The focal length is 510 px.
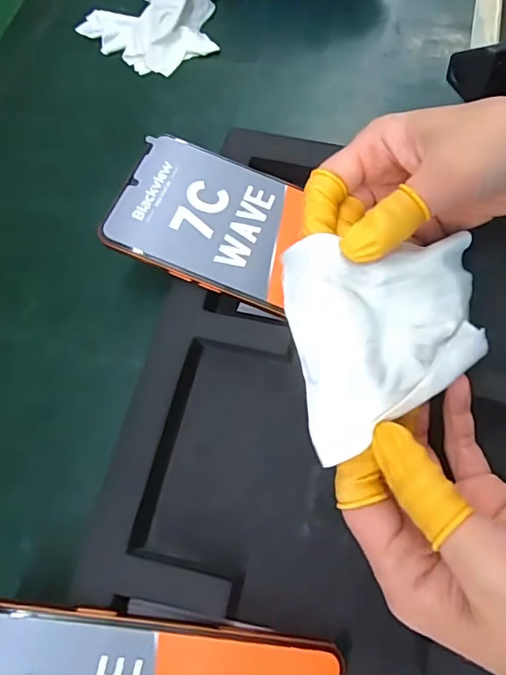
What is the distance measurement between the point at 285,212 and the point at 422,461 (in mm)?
155

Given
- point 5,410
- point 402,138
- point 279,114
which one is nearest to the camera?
point 402,138

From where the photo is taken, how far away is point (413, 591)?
7.58 inches

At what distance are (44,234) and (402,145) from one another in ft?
0.775

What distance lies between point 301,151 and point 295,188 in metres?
0.030

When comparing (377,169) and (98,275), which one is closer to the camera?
(377,169)

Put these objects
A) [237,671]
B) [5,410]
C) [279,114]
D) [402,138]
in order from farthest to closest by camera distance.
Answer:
[279,114], [5,410], [237,671], [402,138]

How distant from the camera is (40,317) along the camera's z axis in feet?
1.071

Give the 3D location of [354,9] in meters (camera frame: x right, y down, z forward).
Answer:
(0.081, -0.264, 0.360)

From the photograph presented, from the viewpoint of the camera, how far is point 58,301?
1.076 ft

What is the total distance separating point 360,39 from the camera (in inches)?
13.89

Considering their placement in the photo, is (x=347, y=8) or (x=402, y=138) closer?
(x=402, y=138)

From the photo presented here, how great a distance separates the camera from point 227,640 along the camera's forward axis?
24.4 centimetres

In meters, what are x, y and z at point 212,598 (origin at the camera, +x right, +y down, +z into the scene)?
(-0.015, 0.109, 0.248)

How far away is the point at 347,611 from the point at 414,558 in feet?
0.248

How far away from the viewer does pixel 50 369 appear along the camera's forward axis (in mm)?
316

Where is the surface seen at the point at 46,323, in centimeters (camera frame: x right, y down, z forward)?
(-12.2, -1.2, 32.5)

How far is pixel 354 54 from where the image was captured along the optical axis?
350 millimetres

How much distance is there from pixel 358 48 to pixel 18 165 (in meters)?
0.260

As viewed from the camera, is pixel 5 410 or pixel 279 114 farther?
pixel 279 114

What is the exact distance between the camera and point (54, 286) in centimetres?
33.1

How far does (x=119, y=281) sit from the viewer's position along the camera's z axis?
1.072ft

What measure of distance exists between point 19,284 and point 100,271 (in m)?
0.049
